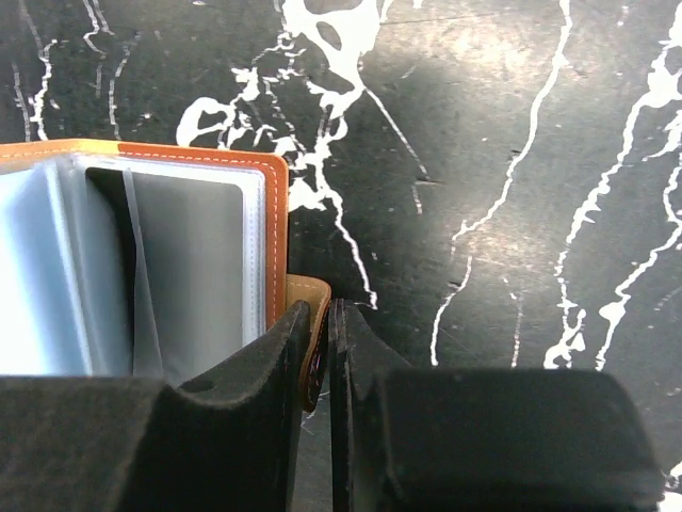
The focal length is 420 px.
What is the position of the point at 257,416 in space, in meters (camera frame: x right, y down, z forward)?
(-0.012, 0.023, 0.060)

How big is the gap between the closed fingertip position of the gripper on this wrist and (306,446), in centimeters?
6.9

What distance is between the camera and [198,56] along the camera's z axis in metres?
0.127

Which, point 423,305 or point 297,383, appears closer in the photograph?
point 297,383

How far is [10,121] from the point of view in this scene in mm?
143

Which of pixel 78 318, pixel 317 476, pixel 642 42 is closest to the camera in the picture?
pixel 642 42

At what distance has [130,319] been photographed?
14.8 cm

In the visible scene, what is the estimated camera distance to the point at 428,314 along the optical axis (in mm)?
148

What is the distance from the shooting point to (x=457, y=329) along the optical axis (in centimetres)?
14.8

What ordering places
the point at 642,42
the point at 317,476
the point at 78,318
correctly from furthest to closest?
the point at 317,476
the point at 78,318
the point at 642,42

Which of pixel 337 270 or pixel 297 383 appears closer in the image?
pixel 297 383

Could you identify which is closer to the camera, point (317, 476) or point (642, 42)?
point (642, 42)

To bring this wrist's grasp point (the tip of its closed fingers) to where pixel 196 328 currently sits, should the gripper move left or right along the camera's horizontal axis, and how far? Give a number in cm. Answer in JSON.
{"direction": "left", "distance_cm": 4.2}

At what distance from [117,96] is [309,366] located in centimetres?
10.6

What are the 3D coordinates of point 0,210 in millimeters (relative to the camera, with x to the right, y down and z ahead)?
(-99, -14, 120)

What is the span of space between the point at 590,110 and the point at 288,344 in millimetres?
106

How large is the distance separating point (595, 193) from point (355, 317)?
0.082 meters

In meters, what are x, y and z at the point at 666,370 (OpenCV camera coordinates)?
(0.113, 0.038, 0.144)

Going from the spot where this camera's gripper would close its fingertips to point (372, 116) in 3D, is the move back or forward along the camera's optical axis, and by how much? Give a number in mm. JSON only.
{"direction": "back", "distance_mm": 23}

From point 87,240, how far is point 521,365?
6.02 inches

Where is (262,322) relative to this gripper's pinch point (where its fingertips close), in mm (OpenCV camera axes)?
(-19, 5, -5)

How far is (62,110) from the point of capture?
13.9 centimetres

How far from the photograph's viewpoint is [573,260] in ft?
0.441

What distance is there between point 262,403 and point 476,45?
109mm

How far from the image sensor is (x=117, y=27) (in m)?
0.127

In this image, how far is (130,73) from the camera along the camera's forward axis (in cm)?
13.2
